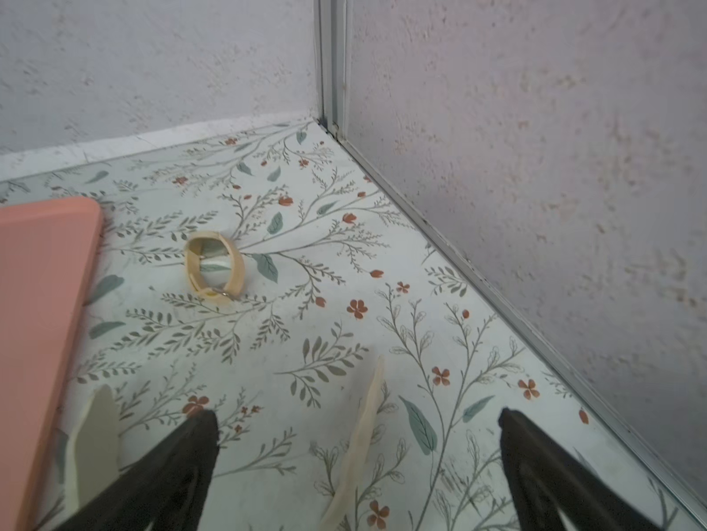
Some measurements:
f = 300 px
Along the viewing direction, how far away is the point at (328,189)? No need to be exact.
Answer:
343 millimeters.
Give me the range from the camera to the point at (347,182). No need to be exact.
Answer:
352 millimeters.
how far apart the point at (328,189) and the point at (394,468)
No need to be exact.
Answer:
261 millimeters.
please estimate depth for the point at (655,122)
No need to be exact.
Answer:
167 millimeters.
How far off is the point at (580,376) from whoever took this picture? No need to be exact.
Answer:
264 millimeters.
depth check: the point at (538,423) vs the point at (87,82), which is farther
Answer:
The point at (87,82).
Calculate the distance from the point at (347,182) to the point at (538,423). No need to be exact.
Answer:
279 millimeters.
